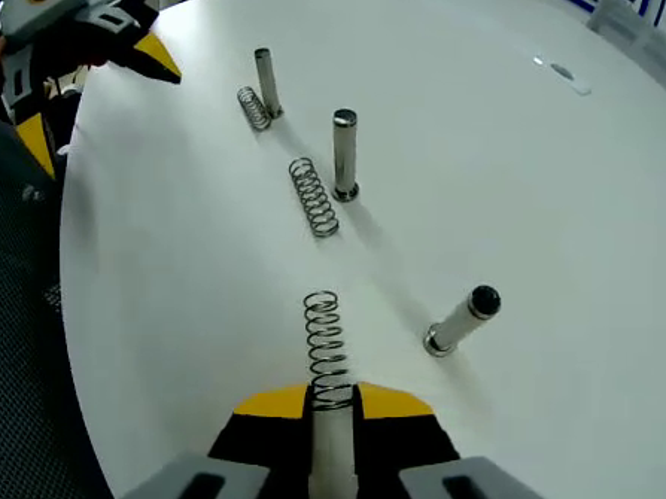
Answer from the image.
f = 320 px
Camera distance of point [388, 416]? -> 3.3 in
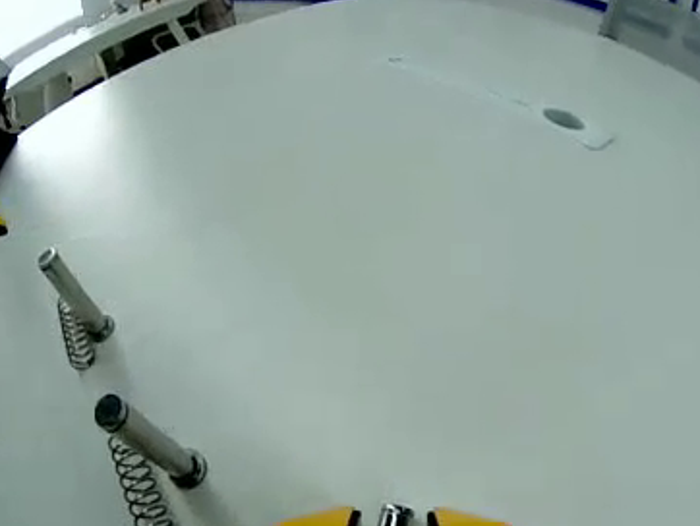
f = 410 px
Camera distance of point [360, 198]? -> 9.8 in
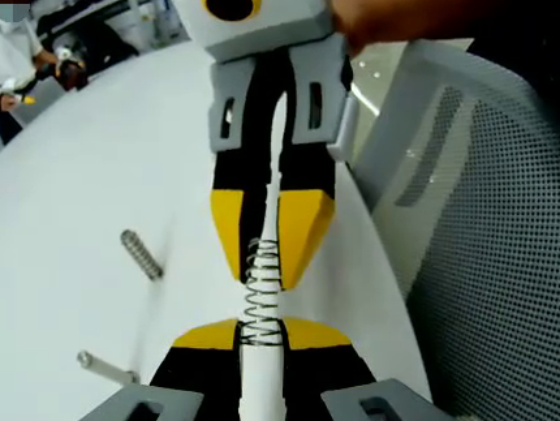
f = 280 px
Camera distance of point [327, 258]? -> 9.0 in
